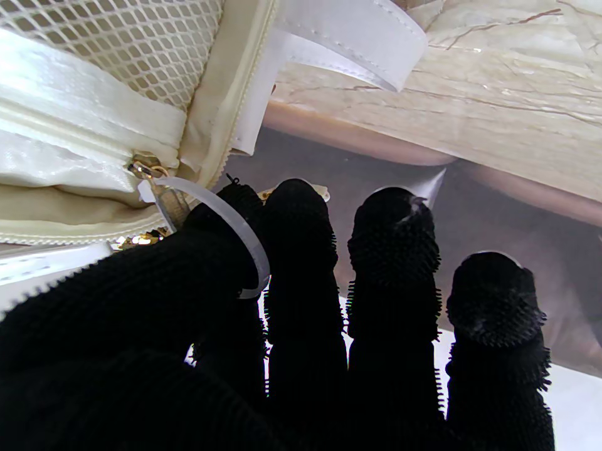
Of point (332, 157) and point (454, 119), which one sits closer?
point (454, 119)

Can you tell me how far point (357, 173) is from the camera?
1.474 ft

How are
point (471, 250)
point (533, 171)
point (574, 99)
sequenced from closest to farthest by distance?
1. point (574, 99)
2. point (533, 171)
3. point (471, 250)

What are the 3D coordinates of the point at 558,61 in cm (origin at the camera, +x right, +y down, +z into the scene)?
(11.9, -7.6, 15.4)

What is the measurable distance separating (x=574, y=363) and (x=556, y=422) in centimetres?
8.1

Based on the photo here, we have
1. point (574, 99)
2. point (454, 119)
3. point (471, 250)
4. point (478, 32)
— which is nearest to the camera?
point (478, 32)

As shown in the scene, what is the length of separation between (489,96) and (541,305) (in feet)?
1.086

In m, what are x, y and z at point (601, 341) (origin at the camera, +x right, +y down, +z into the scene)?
(0.386, 0.148, 0.414)

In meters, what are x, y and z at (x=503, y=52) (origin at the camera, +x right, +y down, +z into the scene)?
(0.097, -0.082, 0.161)

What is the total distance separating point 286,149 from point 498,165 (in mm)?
263

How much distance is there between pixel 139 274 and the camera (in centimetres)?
6.4

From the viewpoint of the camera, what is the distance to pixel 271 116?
0.459m

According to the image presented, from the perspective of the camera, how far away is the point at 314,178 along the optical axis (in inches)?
17.87

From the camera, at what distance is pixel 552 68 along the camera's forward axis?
16.3 centimetres

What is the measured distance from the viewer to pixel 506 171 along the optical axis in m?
0.428

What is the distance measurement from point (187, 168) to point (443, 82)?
18.7 cm

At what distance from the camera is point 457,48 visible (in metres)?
0.167

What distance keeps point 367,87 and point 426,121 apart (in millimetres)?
76

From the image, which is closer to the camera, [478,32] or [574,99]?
[478,32]

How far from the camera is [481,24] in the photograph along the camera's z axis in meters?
0.146

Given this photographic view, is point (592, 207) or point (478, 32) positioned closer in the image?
point (478, 32)

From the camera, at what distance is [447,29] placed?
156 millimetres

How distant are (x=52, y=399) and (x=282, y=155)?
429 mm
